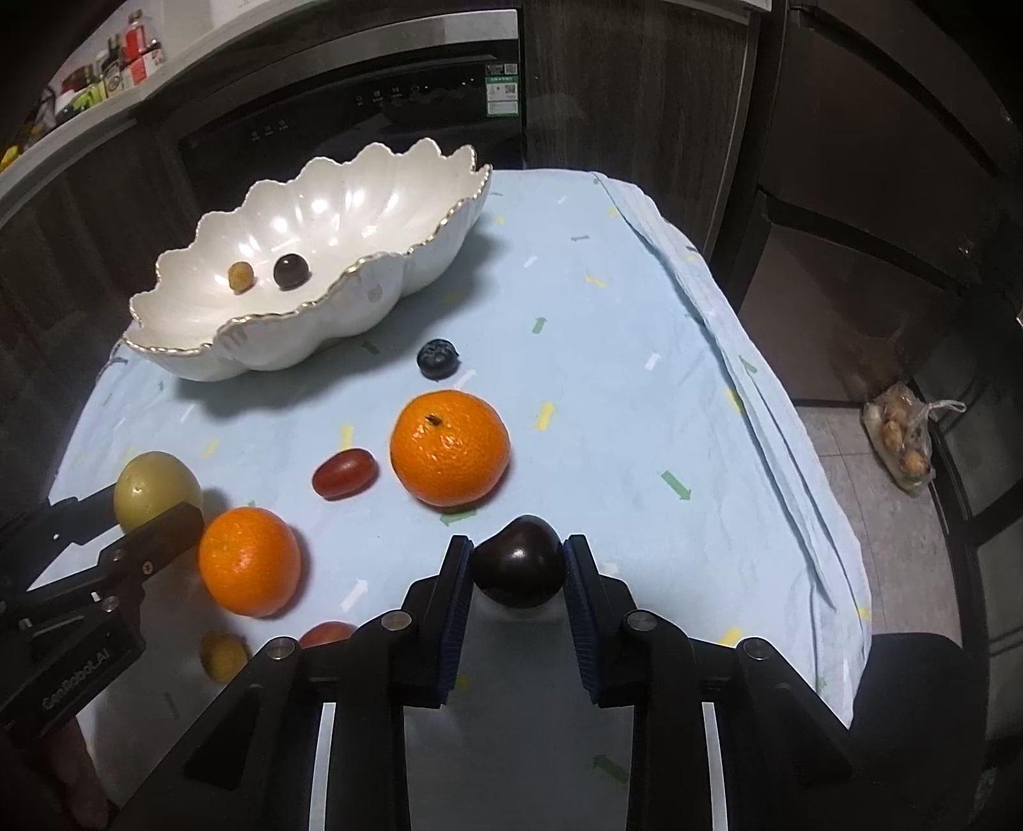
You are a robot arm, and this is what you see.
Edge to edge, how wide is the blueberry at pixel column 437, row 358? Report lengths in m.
Approximately 0.020 m
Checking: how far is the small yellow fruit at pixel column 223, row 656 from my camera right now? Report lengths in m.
Approximately 0.102 m
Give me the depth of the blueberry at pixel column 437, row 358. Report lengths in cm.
Approximately 18.9 cm
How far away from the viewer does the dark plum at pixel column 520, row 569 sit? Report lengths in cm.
Approximately 10.5 cm
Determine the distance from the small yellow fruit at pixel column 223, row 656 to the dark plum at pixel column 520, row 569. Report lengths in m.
Approximately 0.123 m
